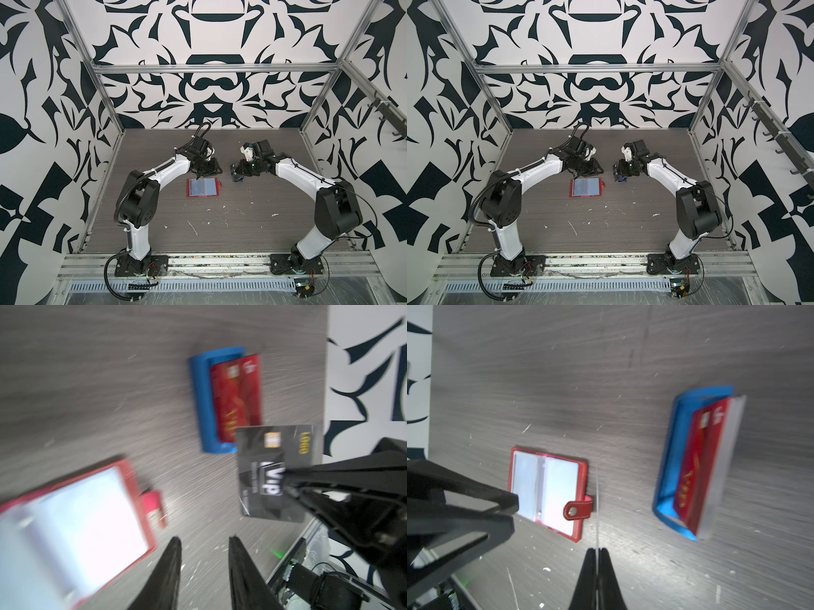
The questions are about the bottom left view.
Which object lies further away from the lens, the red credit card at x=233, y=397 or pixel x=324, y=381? Pixel x=324, y=381 sits farther back.
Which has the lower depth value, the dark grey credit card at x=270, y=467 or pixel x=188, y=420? Looks like the dark grey credit card at x=270, y=467.
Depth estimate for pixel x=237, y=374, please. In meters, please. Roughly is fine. Approximately 0.18 m.
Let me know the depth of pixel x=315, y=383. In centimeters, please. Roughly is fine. It's 43 cm away.
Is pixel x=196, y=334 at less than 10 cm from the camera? no
